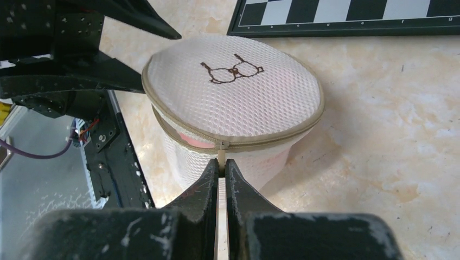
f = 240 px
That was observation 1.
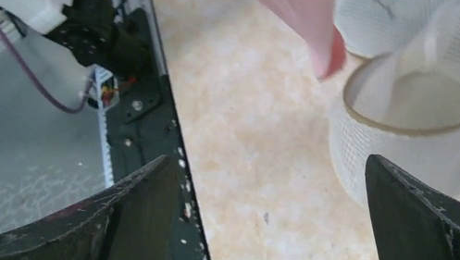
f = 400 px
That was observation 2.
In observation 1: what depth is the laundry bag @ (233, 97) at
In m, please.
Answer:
0.182 m
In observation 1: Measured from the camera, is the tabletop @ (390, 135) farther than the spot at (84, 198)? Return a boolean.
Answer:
false
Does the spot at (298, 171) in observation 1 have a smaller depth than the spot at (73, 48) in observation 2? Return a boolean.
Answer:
true
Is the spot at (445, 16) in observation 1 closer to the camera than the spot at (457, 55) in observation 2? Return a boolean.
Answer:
true
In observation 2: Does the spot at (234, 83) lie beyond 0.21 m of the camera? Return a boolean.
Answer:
true
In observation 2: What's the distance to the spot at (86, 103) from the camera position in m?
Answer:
0.660 m
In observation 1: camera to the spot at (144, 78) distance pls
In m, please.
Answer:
0.193 m
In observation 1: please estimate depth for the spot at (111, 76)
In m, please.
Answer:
0.216 m
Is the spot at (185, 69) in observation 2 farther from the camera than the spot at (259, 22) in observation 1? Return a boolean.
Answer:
true
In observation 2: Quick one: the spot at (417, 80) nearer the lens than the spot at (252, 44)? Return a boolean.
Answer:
true
